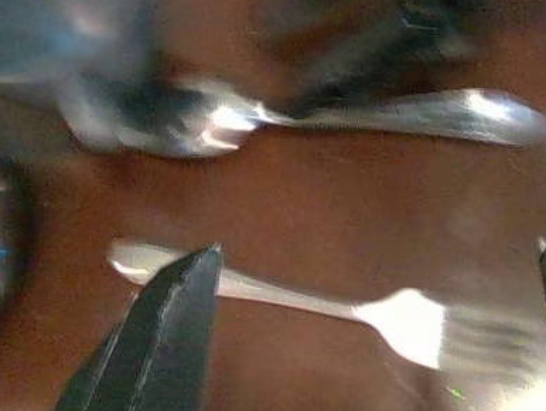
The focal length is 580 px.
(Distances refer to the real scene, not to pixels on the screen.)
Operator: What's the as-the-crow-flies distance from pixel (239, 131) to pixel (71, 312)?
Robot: 10.3cm
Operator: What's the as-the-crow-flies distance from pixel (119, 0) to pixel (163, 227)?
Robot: 9.6cm
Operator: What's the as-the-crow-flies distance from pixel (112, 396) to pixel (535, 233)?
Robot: 19.0cm
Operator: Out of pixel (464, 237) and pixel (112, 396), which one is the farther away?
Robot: pixel (464, 237)
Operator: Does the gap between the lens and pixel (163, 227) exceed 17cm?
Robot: yes
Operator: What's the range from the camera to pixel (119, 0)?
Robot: 24.1cm
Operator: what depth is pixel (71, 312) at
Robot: 24.5cm
